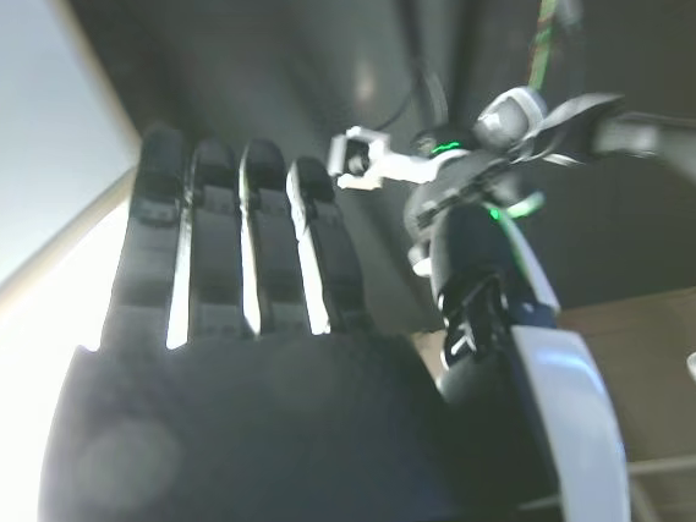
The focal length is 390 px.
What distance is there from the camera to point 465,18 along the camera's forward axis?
2.527 ft

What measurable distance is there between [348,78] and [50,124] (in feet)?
2.166

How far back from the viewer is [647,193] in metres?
1.020

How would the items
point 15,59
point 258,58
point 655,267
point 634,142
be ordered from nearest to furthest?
1. point 15,59
2. point 634,142
3. point 258,58
4. point 655,267

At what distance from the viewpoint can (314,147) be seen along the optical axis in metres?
0.866

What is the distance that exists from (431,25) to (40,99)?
734 mm

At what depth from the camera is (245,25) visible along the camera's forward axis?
0.727 metres

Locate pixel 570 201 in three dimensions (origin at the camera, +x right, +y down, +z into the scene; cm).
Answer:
(58.0, -15.7, 100.8)

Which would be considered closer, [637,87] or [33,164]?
[33,164]

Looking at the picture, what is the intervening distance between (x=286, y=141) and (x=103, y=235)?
63.6 cm

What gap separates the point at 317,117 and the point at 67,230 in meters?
0.671

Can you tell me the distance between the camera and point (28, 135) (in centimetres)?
21.7

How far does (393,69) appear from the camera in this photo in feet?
2.633

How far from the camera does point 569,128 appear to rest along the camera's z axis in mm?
546

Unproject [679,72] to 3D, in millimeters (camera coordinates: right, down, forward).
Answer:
(778, -446, 886)

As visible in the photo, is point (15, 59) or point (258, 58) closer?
point (15, 59)

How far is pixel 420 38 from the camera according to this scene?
2.556ft

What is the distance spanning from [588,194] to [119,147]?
1.074 metres

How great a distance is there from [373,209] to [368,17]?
15.71 inches

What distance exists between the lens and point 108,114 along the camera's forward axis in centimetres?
28.6

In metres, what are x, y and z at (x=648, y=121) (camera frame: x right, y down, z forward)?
(0.420, -0.196, 0.533)

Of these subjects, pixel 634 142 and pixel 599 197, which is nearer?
pixel 634 142

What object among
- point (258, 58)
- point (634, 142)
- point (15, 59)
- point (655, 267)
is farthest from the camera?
point (655, 267)
